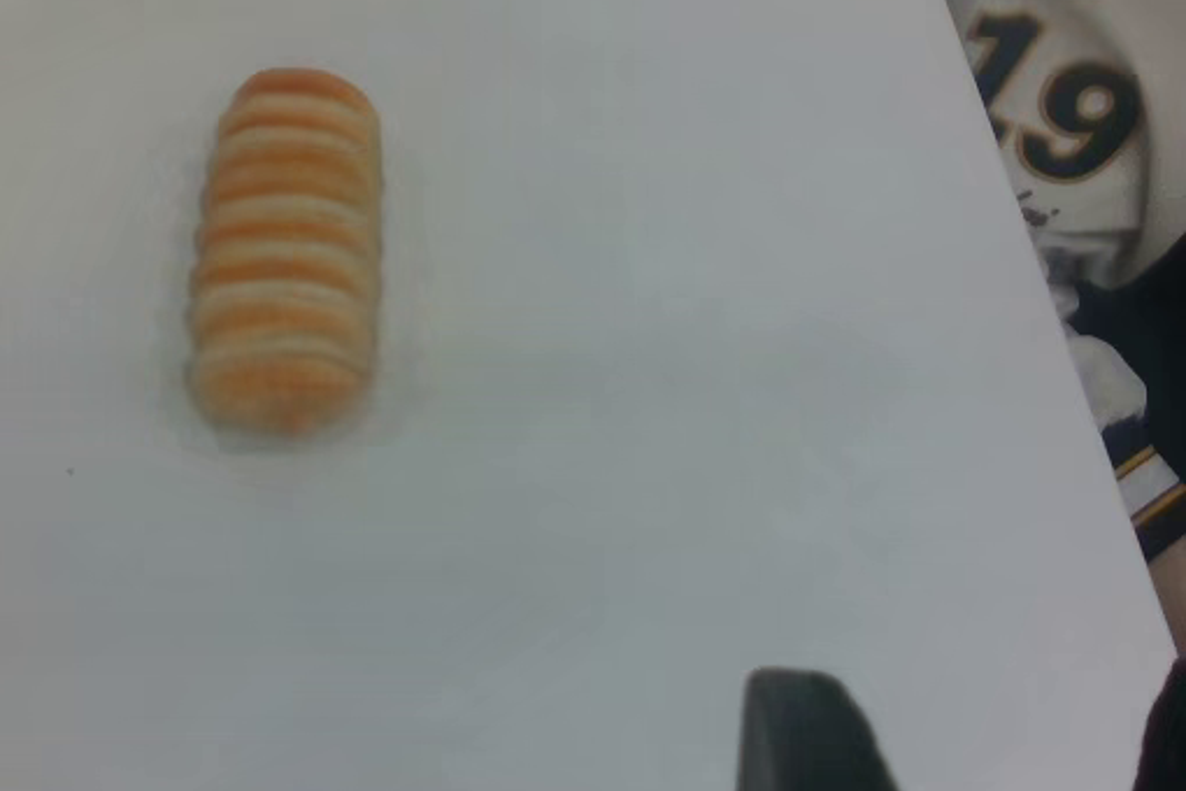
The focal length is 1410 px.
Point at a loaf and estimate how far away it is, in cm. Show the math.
Location: (284, 247)
Opposite edges: (195, 249), (381, 256)
Size in pixels = √((381 − 195)² + (256 − 249)²) = 186 px
Actual size ≈ 6.3 cm
Depth = focal length × actual size / size in pixels = 1410 × 6.3 / 186 = 47.8 cm
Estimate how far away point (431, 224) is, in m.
0.52
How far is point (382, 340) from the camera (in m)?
0.50
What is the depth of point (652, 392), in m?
0.49
